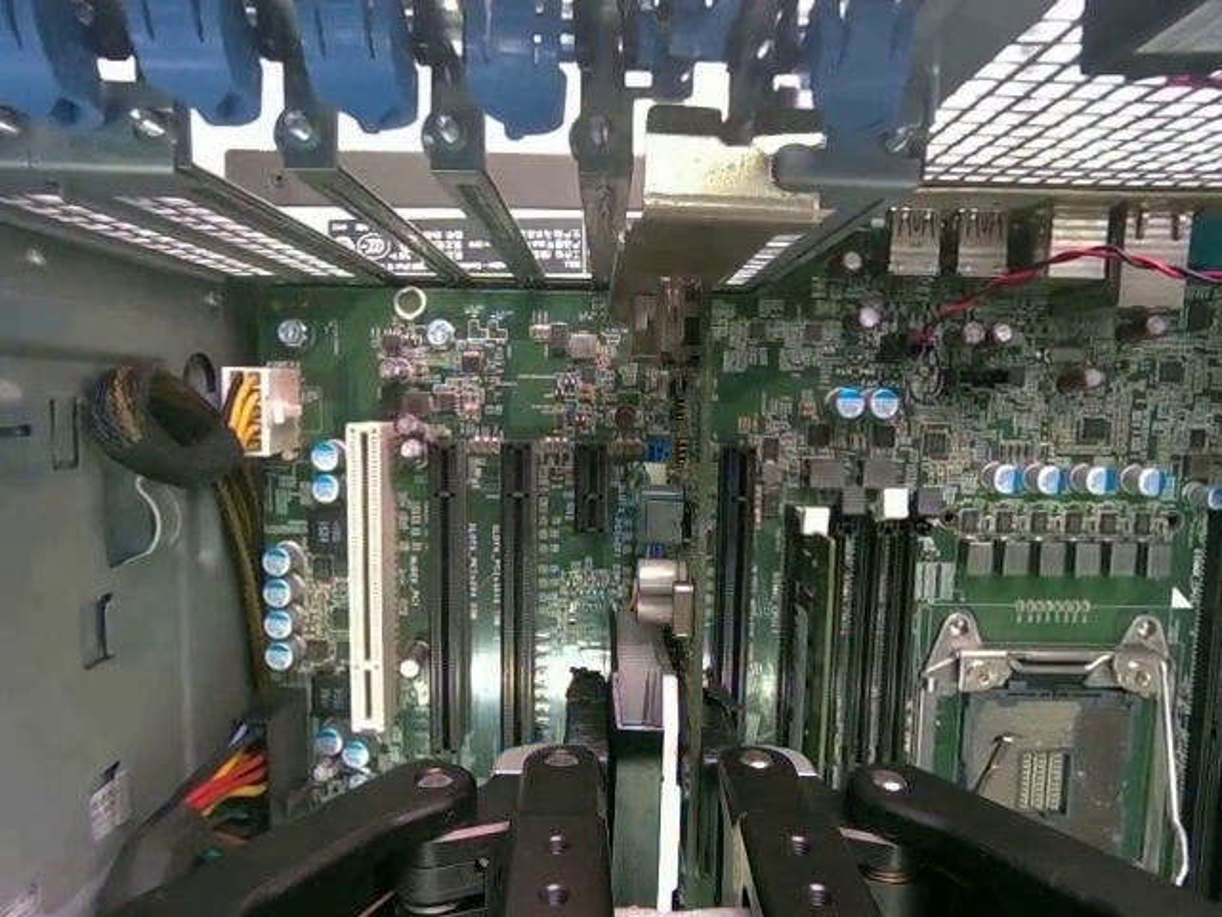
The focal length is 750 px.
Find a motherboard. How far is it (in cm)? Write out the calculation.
Position in the image: (944, 549)
Opposite edges: (271, 540), (1202, 581)
Apparent span = sqrt((1202 - 271)**2 + (581 - 540)**2) = 932 px
Actual span ~ 27.2 cm
Distance = focal length * actual span / apparent span = 750 * 27.2 / 932 = 21.9 cm
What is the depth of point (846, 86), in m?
0.090
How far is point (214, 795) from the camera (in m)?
0.181
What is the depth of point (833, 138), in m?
0.099
